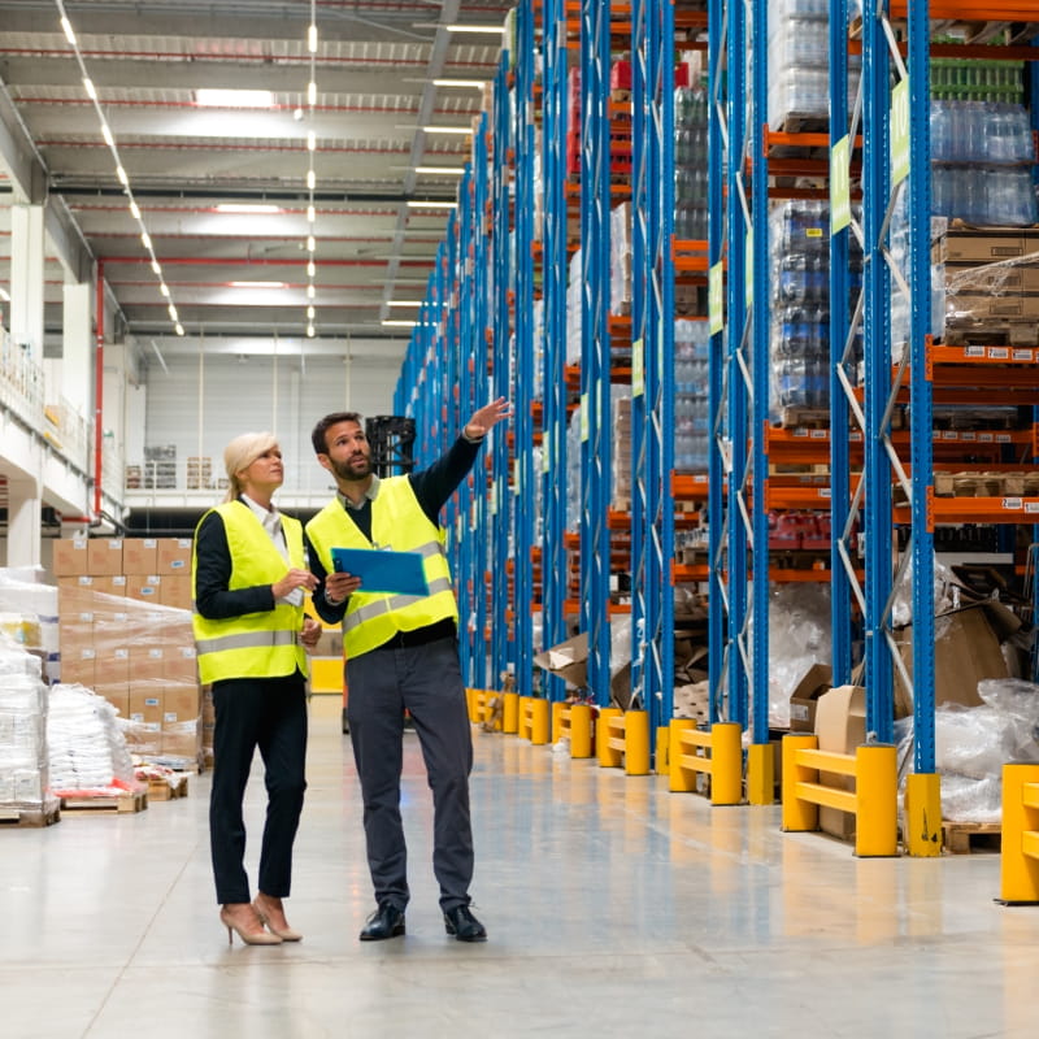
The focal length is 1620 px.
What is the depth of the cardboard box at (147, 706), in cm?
1182.8
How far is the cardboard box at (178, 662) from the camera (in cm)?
1192.2
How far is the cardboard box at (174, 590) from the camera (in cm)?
1250.8
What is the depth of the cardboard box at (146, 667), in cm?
1188.3
